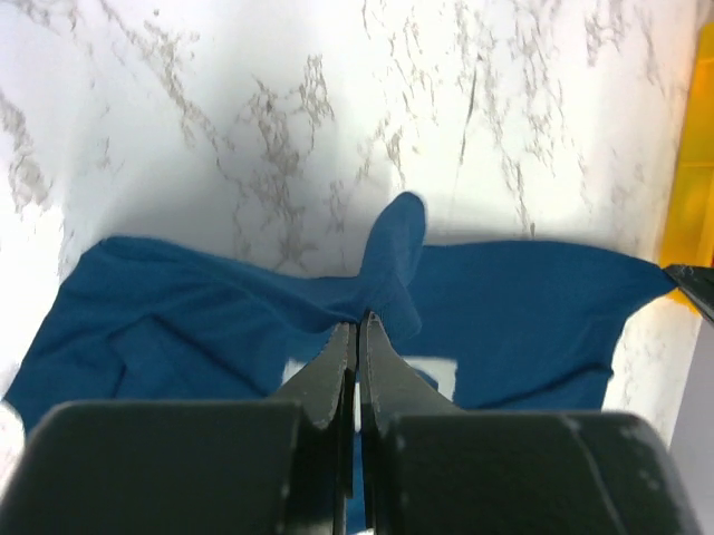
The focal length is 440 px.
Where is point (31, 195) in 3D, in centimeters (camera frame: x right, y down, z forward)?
(-20.4, -4.6, 26.6)

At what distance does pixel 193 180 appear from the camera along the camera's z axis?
1.006 feet

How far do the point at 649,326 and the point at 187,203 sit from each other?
61.5 cm

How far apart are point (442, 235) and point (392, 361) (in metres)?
0.33

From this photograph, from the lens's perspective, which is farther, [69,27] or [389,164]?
[389,164]

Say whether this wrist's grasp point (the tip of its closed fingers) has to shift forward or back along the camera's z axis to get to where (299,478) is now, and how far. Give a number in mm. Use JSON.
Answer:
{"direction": "back", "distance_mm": 109}

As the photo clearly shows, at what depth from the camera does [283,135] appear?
32.9cm

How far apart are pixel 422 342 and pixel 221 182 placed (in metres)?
0.23

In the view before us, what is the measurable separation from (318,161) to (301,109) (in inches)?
1.58

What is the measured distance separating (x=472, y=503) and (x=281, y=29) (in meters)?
0.35

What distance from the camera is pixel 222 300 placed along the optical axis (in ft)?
1.05

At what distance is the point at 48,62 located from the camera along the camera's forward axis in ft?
0.85

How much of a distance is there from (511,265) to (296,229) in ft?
0.77

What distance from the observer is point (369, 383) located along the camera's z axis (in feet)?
0.29

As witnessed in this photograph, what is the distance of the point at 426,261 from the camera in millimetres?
404

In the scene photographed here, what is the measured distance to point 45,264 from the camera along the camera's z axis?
27.6 centimetres

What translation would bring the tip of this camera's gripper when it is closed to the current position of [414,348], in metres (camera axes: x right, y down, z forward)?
(0.051, 0.057, 0.270)

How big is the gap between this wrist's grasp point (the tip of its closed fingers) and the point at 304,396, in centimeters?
6.9

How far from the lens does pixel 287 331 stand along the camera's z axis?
34.3 centimetres

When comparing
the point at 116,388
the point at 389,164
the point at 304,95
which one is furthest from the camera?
the point at 389,164

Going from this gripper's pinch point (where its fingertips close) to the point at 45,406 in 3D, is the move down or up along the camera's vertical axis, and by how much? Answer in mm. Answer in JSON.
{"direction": "down", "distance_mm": 70}

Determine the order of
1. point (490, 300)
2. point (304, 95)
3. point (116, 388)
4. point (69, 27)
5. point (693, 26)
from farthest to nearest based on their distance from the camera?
point (693, 26)
point (490, 300)
point (304, 95)
point (116, 388)
point (69, 27)

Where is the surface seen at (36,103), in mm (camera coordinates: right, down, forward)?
(-196, -100, 259)

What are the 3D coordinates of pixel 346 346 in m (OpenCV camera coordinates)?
(-0.004, 0.019, 0.110)

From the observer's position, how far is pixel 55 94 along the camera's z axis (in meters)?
0.26

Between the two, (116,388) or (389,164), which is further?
(389,164)
